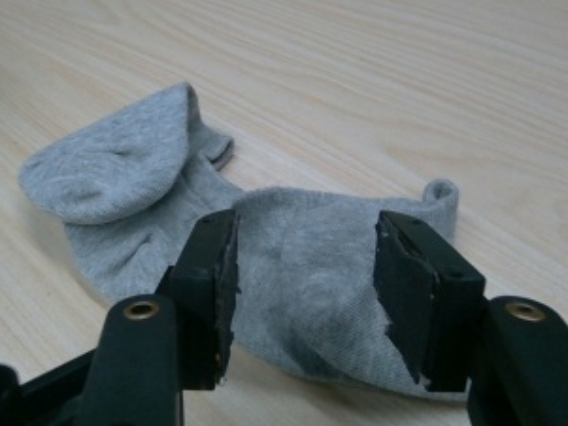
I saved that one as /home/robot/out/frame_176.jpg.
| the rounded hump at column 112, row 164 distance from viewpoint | 17 centimeters |
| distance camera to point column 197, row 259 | 8 centimeters |
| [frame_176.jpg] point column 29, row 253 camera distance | 16 centimeters |
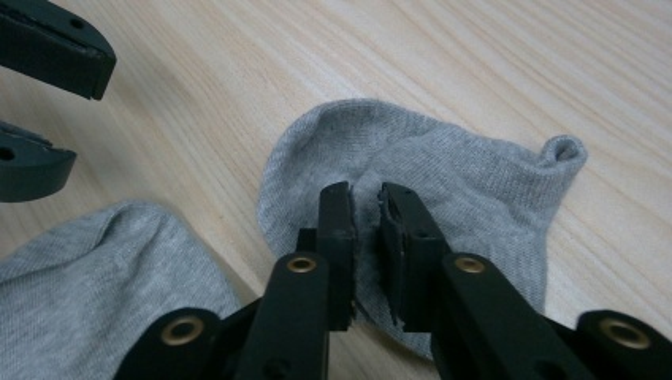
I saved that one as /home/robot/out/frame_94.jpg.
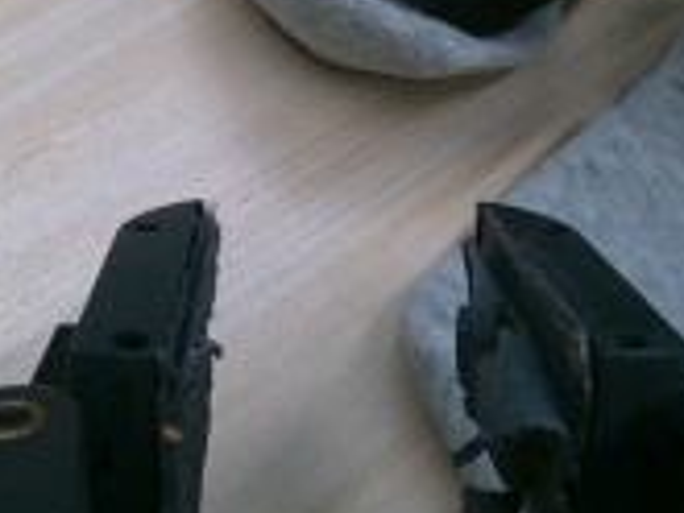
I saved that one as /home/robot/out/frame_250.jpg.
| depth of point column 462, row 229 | 16 centimeters |
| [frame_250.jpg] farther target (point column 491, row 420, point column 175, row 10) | point column 175, row 10 |
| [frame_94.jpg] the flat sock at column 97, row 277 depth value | 10 centimeters |
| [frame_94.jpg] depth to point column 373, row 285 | 8 centimeters |
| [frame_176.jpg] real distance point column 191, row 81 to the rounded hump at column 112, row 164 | 8 centimeters |
